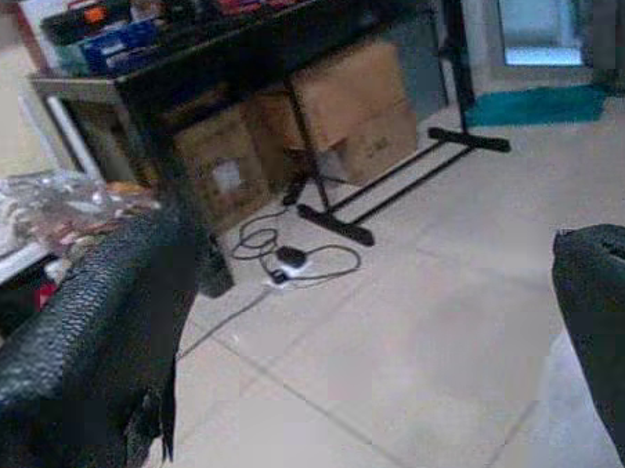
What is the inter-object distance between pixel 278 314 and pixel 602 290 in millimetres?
1395

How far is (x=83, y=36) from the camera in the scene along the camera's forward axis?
161.6cm

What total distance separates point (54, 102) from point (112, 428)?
5.462ft

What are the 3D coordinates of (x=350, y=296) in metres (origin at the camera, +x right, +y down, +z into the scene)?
(0.098, 0.156, 1.435)

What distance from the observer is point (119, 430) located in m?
0.07

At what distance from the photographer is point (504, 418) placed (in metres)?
1.04

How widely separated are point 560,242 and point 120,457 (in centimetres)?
8.3

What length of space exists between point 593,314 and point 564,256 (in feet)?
0.04

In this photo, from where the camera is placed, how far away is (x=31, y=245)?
159.0cm

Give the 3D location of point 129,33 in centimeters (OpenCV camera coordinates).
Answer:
(-52.7, -57.9, 161.7)

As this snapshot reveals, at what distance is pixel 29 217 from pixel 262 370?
2.326 ft

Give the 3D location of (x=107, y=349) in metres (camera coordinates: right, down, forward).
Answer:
(-0.024, 0.014, 0.068)

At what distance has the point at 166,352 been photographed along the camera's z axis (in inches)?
3.14

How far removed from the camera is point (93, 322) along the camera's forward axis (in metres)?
0.07

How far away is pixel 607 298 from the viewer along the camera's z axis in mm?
82

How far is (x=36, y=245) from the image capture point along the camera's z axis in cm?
158.0

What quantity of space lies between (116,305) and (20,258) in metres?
1.68

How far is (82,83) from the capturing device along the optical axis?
141.1 cm
